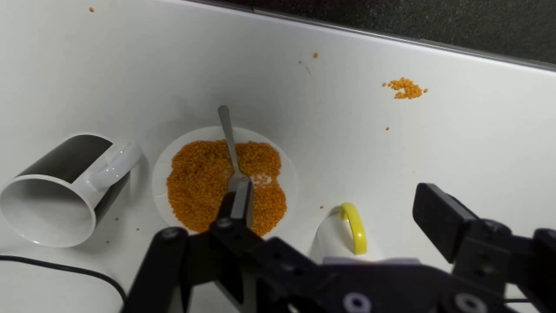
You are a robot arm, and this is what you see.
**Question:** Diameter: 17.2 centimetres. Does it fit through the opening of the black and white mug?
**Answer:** No.

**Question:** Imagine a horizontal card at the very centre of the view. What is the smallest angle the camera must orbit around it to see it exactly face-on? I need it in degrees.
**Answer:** Approx. 28 degrees.

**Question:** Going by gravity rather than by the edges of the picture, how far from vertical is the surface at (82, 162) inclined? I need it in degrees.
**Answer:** Approx. 0 degrees.

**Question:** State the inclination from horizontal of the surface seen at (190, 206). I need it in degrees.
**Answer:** Approx. 6 degrees.

